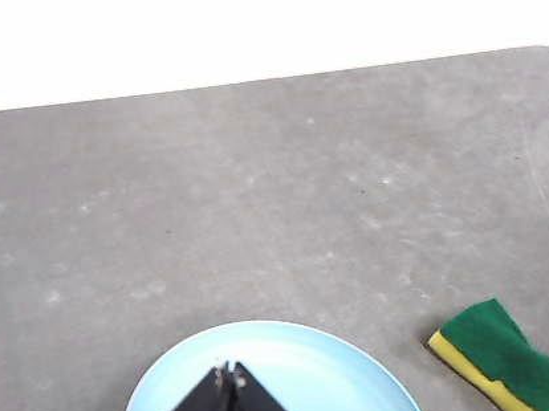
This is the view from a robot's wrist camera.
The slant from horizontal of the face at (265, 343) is 40 deg.
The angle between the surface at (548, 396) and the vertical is 74 deg.
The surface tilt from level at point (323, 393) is 5 deg.
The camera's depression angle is 34 deg.
